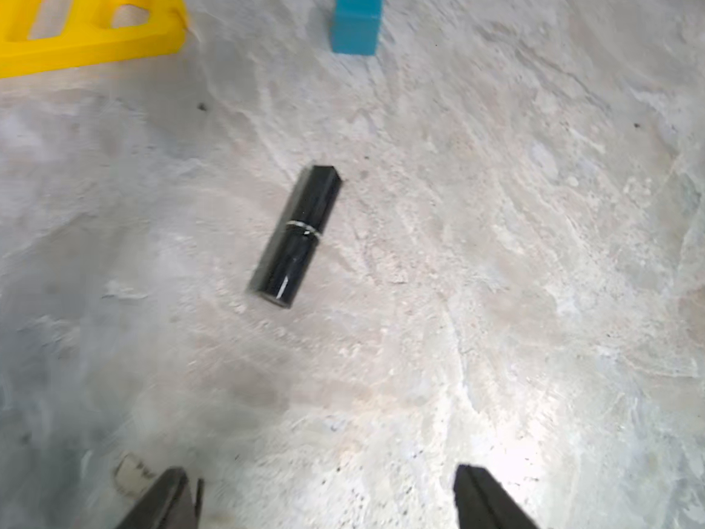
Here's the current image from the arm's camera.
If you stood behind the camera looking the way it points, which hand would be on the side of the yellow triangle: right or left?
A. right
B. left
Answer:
B
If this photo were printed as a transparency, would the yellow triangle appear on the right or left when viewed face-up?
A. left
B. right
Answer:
A
